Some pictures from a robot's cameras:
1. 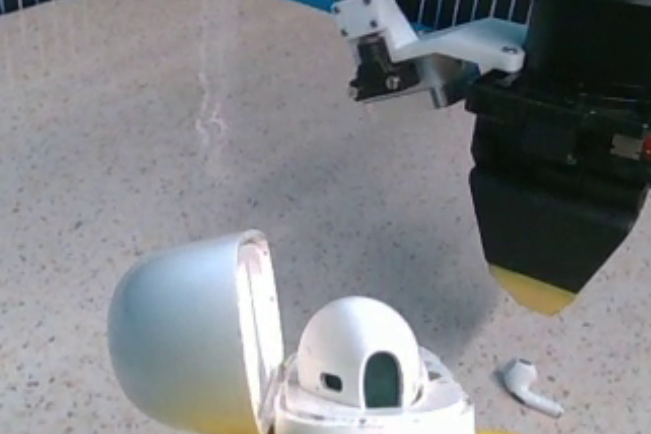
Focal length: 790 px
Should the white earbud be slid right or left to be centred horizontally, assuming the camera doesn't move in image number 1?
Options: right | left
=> left
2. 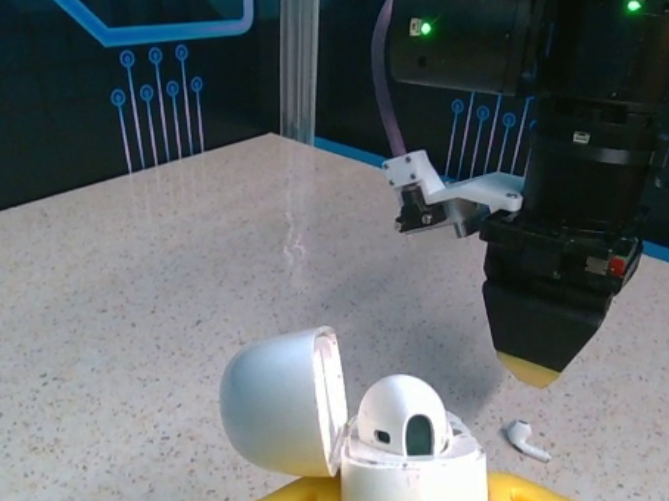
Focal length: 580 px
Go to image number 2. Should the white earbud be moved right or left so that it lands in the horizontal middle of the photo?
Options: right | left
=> left
